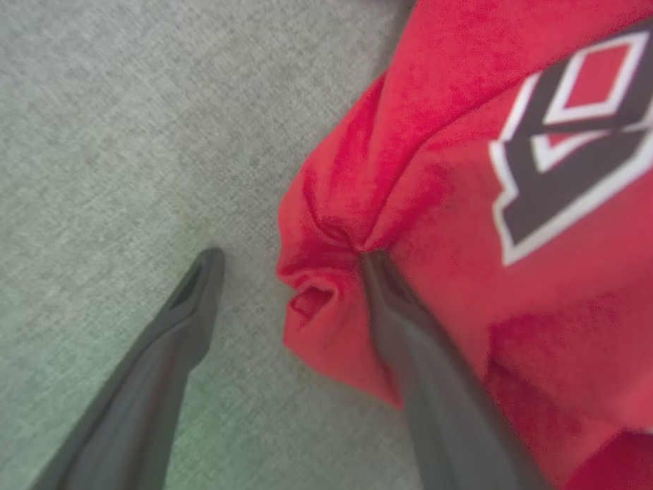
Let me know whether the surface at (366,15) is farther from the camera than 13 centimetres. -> No.
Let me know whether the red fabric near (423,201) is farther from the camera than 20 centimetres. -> No.
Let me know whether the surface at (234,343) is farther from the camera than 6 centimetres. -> Yes.
